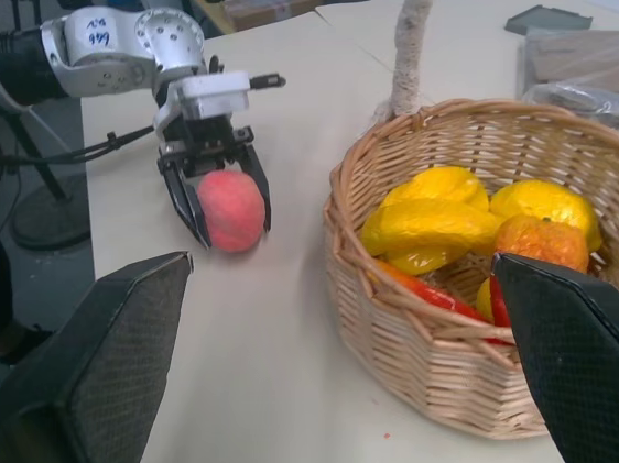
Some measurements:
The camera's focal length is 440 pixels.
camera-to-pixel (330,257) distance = 237 mm
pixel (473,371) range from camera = 195 mm
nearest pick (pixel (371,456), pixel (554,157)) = Pixel (371,456)
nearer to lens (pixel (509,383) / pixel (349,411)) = Pixel (509,383)
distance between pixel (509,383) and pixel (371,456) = 86 mm
